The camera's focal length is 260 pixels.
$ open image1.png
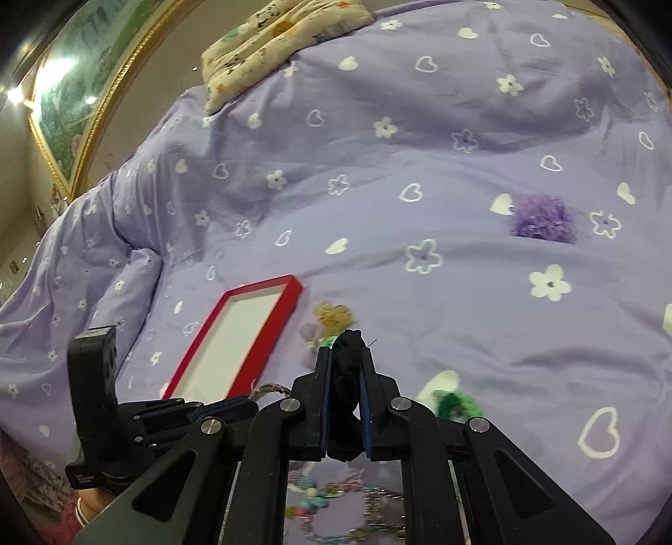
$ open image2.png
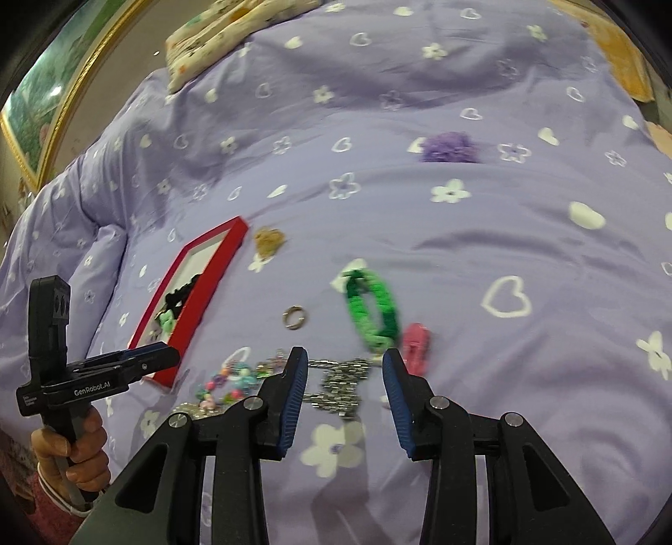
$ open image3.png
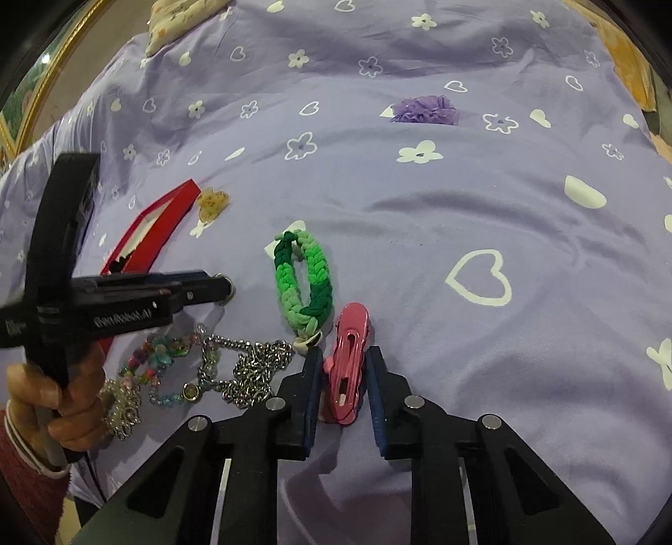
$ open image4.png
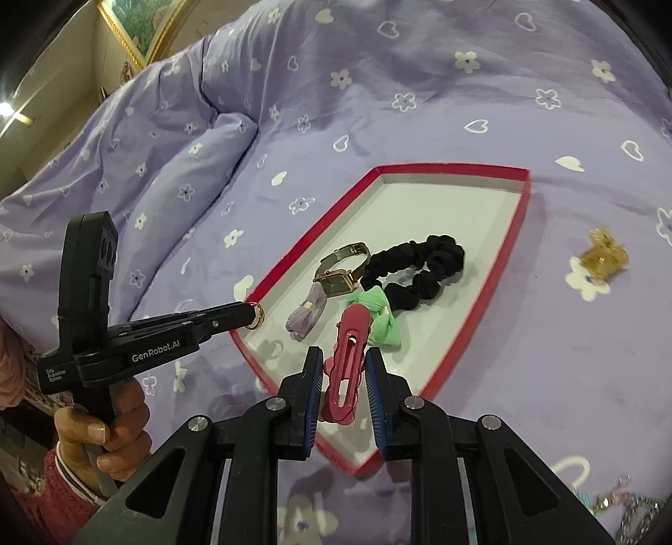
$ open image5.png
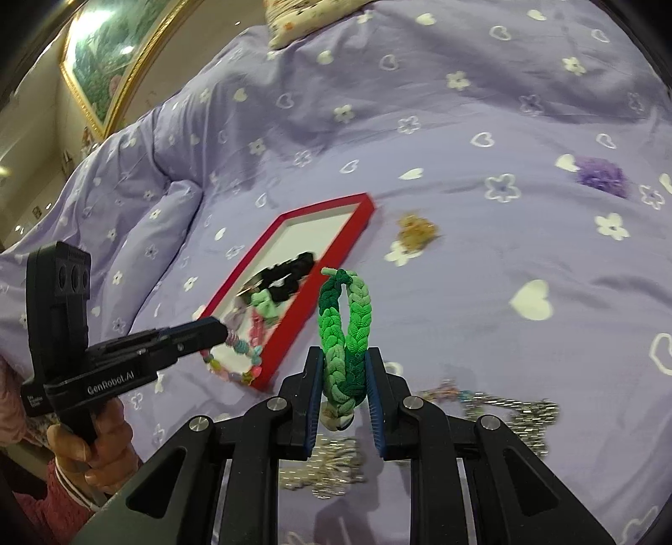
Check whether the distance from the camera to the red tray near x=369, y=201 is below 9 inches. Nope
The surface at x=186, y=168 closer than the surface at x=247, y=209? Nope
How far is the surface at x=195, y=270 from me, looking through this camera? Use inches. 22.0 inches
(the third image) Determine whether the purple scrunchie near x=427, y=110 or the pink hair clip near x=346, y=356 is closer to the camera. The pink hair clip
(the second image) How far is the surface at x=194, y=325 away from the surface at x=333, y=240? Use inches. 8.5 inches
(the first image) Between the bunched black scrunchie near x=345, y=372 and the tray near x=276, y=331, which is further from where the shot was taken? The tray
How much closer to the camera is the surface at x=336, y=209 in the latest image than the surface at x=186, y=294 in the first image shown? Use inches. 8.0 inches
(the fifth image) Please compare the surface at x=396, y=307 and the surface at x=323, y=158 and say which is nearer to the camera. The surface at x=396, y=307
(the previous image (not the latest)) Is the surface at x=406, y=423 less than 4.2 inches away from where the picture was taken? Yep
